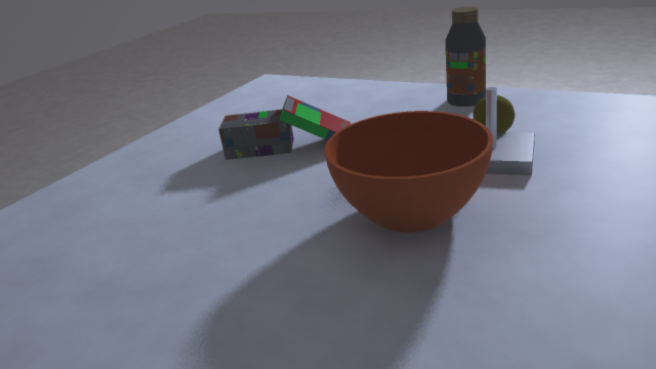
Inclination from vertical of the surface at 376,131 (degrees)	10°
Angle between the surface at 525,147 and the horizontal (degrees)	0°
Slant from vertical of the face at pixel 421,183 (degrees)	4°
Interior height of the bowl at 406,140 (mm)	60 mm
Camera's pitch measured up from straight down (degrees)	63°
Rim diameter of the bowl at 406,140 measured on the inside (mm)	128 mm
